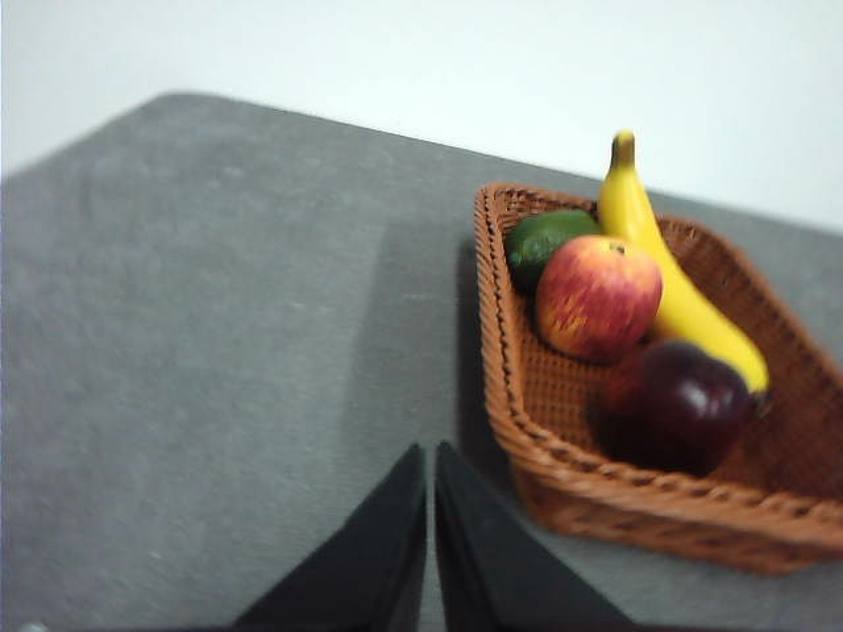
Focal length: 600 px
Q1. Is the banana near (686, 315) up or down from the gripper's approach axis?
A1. Down.

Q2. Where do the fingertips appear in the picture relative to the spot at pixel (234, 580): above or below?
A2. Above.

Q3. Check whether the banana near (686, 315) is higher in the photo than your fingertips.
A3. Yes.

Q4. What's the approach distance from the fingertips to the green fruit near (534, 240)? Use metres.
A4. Approx. 0.279 metres.

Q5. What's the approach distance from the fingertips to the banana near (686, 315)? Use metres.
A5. Approx. 0.236 metres.

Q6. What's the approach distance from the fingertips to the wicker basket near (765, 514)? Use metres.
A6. Approx. 0.074 metres.

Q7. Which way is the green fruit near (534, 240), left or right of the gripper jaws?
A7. Right.

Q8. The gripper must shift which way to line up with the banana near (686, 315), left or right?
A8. Right.

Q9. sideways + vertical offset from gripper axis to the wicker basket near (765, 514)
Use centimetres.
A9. Right: 12.0 centimetres, then down: 7.2 centimetres.

